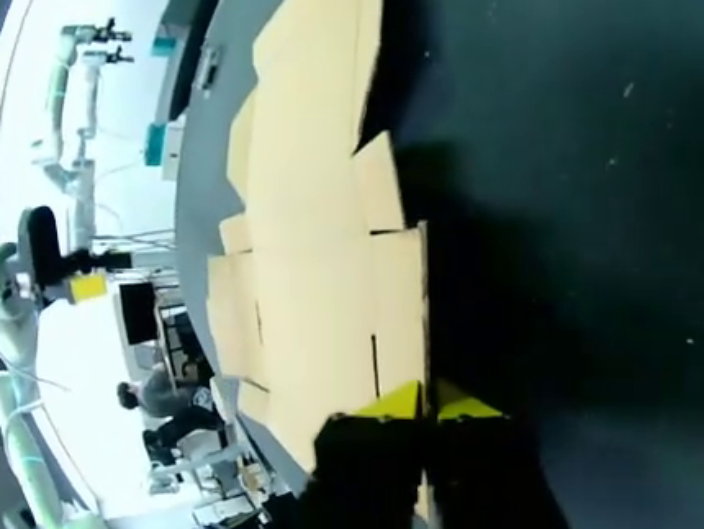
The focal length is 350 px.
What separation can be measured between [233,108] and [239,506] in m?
4.627

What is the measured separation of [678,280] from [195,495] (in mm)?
4618

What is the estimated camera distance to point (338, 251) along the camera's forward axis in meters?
0.188

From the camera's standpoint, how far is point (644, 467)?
0.074 m

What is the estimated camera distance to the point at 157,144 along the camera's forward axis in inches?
92.64

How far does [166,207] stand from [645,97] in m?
3.301

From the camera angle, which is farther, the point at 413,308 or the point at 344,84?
the point at 344,84

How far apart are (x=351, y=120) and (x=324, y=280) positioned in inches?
3.63

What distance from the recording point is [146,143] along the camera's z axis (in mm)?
2283

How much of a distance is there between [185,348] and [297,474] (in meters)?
2.778

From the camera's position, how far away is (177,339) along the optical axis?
8.547 feet

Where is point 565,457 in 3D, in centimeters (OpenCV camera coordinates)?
(8.0, 8.0, 10.1)

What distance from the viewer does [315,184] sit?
0.206 metres

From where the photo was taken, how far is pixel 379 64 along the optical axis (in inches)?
6.69

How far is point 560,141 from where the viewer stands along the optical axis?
9.9 centimetres

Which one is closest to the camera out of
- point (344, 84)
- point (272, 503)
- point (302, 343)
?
point (344, 84)

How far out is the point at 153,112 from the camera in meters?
2.386

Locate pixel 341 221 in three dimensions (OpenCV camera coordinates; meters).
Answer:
(-0.006, -0.023, 0.185)

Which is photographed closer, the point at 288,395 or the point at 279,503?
the point at 288,395

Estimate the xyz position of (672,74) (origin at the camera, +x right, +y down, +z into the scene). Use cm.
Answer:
(10.0, -6.3, 6.1)

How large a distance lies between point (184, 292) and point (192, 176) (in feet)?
0.840

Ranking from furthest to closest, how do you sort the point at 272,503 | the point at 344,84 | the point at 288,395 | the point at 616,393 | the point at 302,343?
the point at 272,503 > the point at 288,395 > the point at 302,343 > the point at 344,84 > the point at 616,393

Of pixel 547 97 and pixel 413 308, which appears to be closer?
pixel 547 97
